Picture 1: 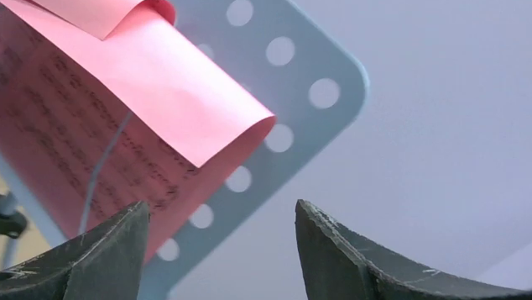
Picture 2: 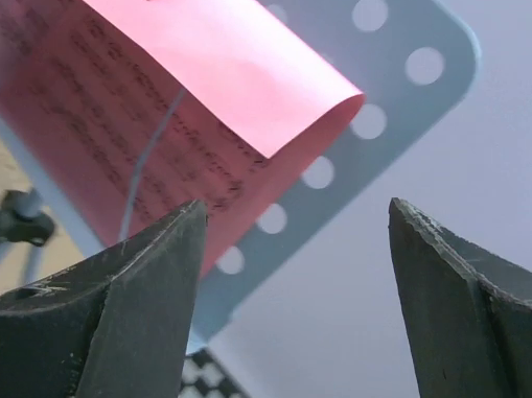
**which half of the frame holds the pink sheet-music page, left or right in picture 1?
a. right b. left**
b

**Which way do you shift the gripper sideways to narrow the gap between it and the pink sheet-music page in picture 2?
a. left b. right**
a

